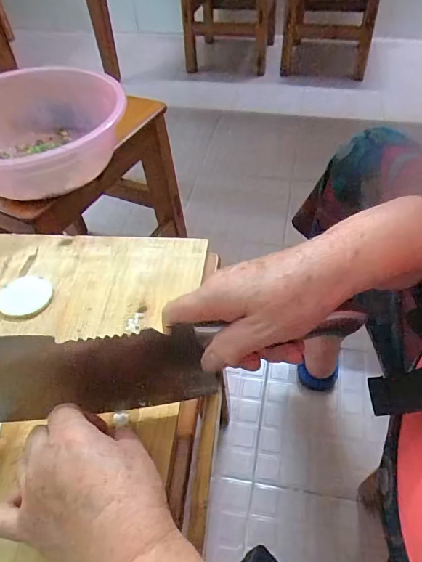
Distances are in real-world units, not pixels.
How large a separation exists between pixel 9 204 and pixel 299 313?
0.487 metres

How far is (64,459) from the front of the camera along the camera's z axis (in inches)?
9.46

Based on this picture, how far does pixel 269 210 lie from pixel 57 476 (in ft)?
3.606

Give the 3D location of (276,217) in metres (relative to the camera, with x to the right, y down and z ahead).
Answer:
(0.197, -0.190, 1.229)

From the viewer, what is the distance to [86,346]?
28.5cm

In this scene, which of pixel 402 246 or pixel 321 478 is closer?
pixel 402 246

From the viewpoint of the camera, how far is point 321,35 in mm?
1886

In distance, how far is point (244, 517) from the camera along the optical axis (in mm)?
673

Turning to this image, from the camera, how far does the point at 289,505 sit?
684 mm

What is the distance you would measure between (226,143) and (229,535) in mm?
1236

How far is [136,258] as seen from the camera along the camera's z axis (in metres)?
0.465

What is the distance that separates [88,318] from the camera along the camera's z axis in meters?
0.418

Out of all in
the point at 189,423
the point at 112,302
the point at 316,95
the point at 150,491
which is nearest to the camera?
the point at 150,491

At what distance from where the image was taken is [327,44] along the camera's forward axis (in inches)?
76.59

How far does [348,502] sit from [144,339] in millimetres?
587

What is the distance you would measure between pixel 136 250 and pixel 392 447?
0.326 m

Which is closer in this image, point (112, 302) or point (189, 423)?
point (189, 423)

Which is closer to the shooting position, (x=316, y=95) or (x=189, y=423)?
(x=189, y=423)

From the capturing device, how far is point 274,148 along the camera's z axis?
1472 mm

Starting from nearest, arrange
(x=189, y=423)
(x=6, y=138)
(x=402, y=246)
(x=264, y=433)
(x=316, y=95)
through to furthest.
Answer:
(x=402, y=246) < (x=189, y=423) < (x=6, y=138) < (x=264, y=433) < (x=316, y=95)

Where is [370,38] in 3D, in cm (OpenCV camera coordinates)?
(78.5, -119.6, 204.0)

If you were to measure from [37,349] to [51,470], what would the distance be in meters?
0.082

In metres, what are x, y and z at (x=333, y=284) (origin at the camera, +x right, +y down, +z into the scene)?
(0.077, 0.002, 0.254)
